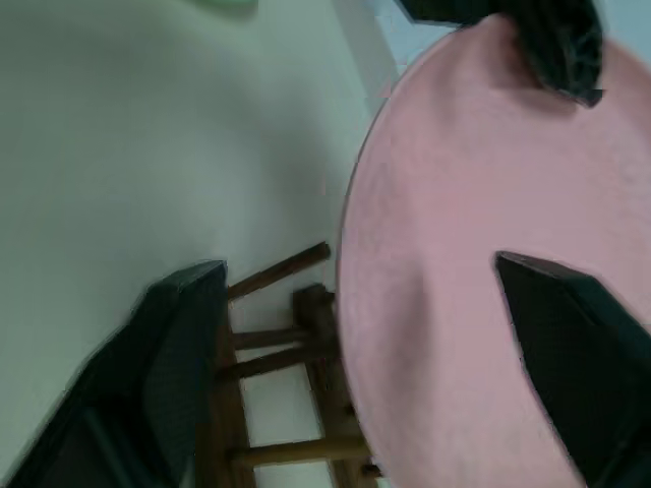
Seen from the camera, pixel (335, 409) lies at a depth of 26 centimetres.
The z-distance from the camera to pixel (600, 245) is 16 centimetres.
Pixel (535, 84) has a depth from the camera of 17 centimetres.
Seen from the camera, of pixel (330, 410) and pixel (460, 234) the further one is pixel (330, 410).
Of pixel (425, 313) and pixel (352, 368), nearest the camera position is pixel (352, 368).
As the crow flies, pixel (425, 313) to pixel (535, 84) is 12 centimetres.
